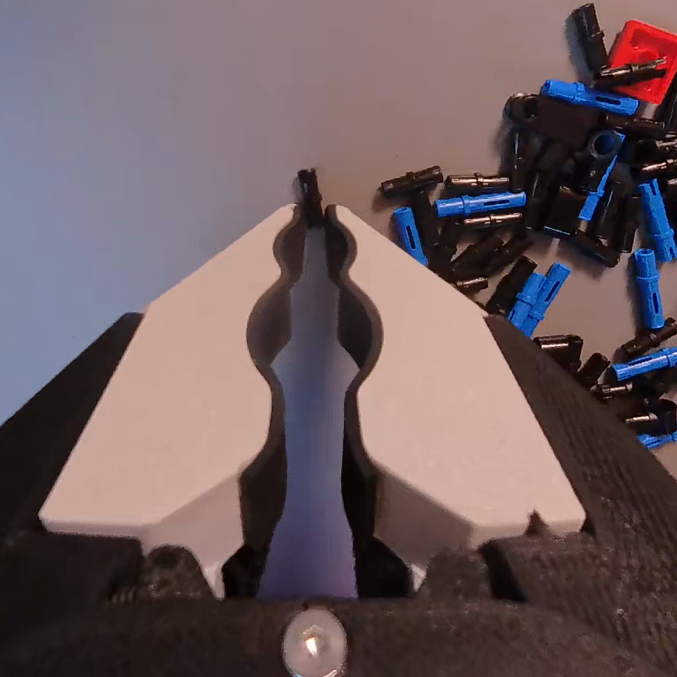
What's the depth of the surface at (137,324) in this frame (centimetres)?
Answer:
9.2 cm
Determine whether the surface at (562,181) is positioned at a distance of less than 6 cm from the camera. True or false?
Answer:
false
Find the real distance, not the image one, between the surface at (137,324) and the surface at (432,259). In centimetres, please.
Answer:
8.9 cm
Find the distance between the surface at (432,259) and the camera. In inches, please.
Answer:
6.1 in
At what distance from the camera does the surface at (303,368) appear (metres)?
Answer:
0.173 m
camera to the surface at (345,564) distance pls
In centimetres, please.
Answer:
20.7 cm
